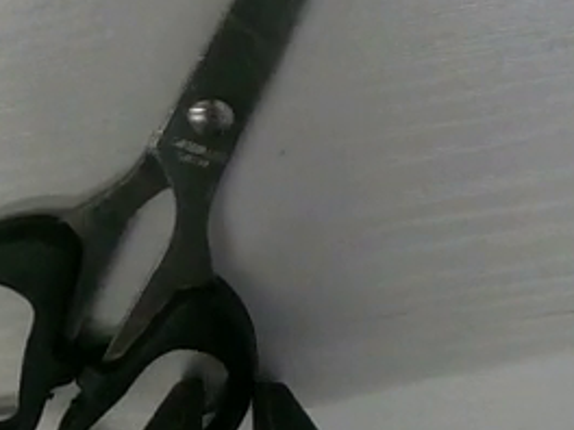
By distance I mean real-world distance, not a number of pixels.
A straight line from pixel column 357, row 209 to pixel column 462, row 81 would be 2.4 centimeters long.
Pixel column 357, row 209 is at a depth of 12.5 centimeters.
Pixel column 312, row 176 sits 12.1 centimeters from the camera.
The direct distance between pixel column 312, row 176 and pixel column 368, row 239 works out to 1.5 centimeters.
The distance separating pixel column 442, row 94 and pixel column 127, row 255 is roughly 5.0 centimeters.
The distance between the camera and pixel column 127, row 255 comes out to 12.5 centimeters.
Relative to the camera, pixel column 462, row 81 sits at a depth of 11.3 centimeters.
